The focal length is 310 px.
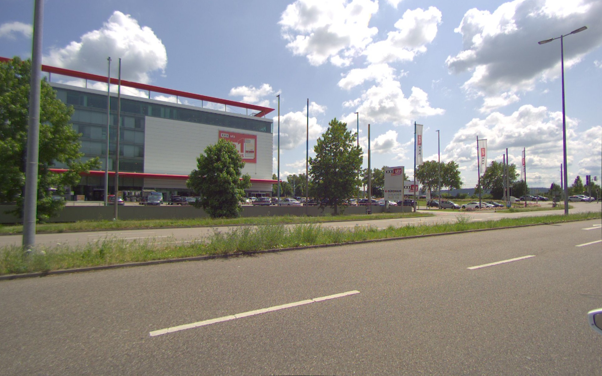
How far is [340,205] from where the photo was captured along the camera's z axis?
115 ft

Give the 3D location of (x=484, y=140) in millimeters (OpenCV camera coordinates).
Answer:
(28882, -7181, 48357)

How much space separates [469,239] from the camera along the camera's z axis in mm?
10038

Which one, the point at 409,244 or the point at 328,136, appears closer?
the point at 409,244

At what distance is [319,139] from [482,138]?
3065 centimetres

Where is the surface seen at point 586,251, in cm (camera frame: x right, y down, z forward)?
(773, 166, 829)

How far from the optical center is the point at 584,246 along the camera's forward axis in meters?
8.91

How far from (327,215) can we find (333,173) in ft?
26.0

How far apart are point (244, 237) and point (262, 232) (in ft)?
2.14

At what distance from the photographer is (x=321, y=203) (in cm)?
3392

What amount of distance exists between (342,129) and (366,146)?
11.6 ft

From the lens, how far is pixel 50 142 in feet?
66.2

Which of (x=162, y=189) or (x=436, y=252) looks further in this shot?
(x=162, y=189)

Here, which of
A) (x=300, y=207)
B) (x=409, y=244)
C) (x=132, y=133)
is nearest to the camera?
(x=409, y=244)

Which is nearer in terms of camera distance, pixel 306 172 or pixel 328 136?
pixel 306 172

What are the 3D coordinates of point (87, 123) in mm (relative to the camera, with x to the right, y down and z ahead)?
(-48556, -14064, 70662)

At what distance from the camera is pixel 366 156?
3457 cm

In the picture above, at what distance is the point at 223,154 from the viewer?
25.6m

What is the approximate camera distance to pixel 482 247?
8736 mm

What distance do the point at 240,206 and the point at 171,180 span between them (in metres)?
59.1

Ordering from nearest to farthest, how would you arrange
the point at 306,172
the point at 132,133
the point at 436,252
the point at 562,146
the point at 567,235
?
the point at 436,252
the point at 567,235
the point at 562,146
the point at 306,172
the point at 132,133

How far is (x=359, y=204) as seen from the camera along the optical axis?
43342 mm

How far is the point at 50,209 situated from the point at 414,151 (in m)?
37.4
